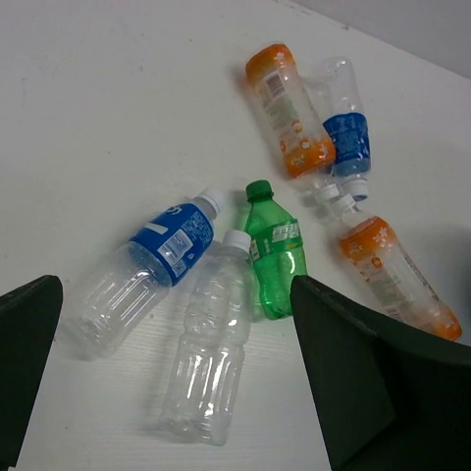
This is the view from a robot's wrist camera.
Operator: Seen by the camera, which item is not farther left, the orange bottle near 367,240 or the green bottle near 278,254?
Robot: the orange bottle
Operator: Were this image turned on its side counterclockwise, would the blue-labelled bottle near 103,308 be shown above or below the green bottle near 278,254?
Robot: below
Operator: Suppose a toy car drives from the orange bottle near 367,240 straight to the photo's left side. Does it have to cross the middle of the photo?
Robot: yes
